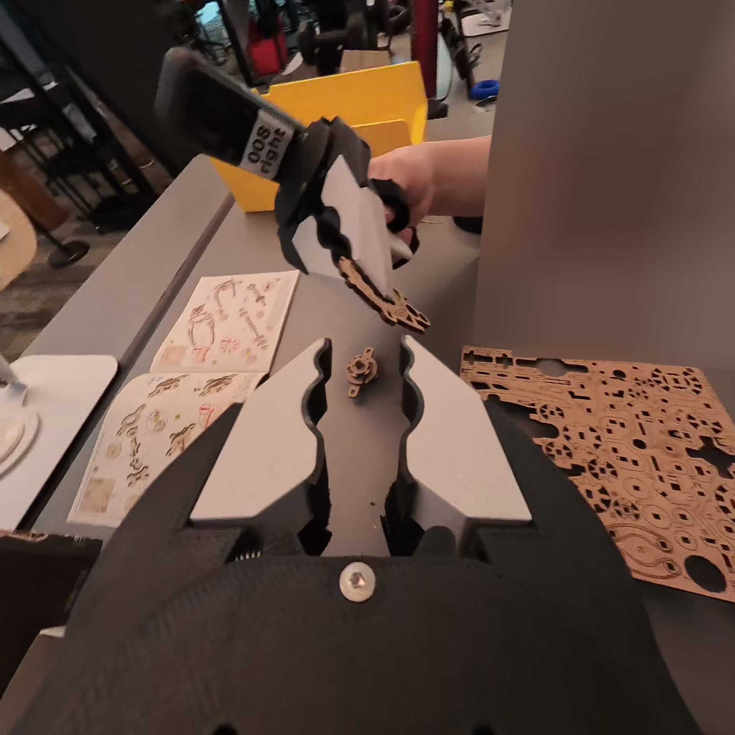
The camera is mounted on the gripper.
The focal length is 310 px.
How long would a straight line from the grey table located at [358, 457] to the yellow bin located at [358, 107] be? approx 57.5 centimeters
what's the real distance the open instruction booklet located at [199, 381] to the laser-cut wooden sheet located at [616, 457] ~34.7 centimeters
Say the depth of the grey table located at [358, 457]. I'd estimate 25.0 centimeters.
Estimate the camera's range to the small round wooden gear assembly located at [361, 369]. Roughly 27.4 centimeters.
